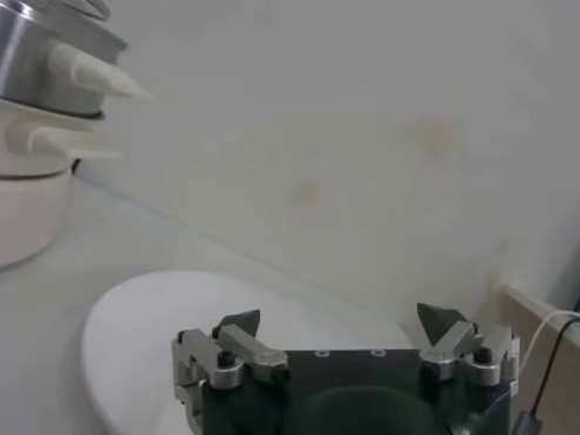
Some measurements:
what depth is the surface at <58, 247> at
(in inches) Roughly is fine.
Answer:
17 inches
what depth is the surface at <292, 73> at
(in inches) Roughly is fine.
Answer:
25 inches
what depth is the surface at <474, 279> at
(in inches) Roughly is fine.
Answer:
27 inches
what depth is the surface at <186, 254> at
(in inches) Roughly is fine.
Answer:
22 inches
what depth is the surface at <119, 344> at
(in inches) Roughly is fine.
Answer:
12 inches
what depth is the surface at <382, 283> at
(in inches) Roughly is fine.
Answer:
27 inches
